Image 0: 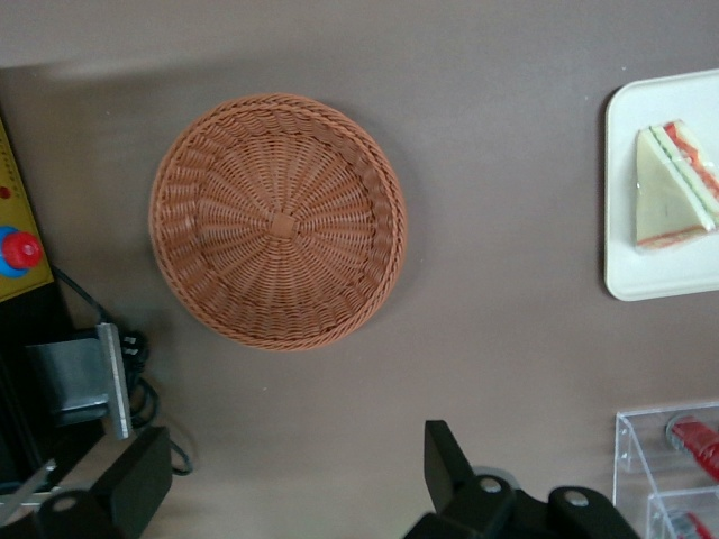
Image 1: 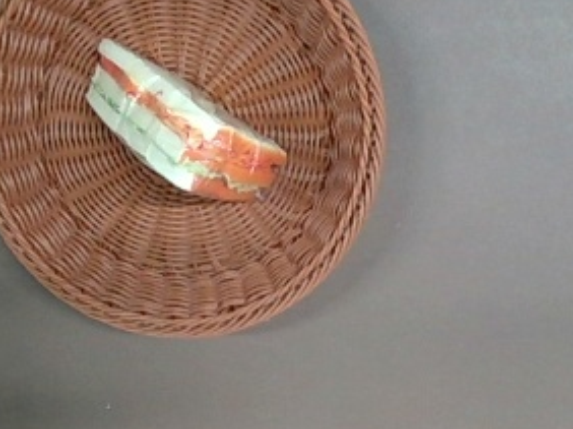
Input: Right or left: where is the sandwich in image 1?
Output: Left
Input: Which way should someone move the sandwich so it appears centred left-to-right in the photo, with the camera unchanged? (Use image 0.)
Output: Left
